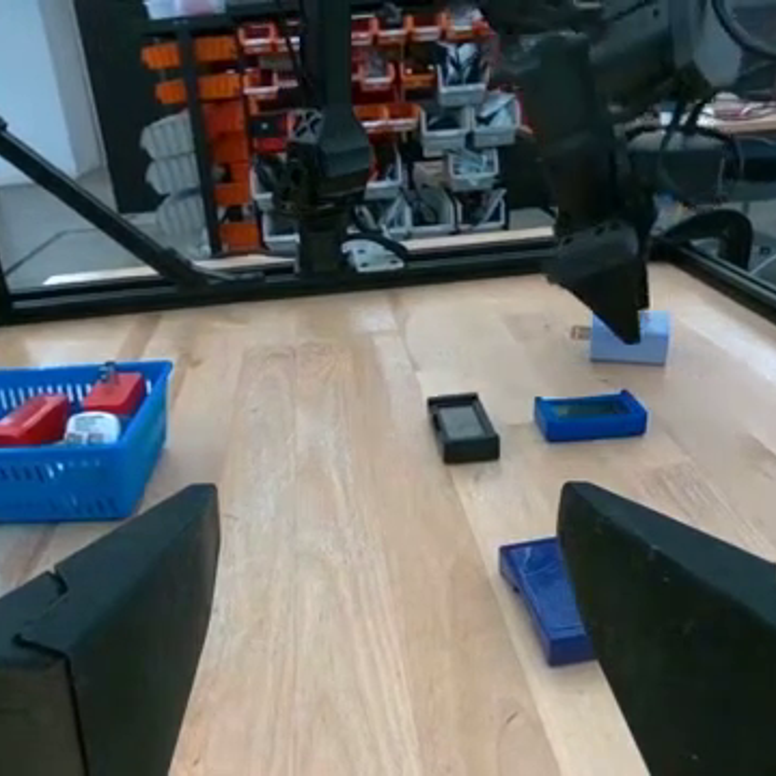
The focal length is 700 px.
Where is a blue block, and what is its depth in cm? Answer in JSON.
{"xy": [529, 561], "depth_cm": 31.4}
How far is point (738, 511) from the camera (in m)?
0.355
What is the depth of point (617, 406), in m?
0.440
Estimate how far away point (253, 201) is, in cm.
264.0
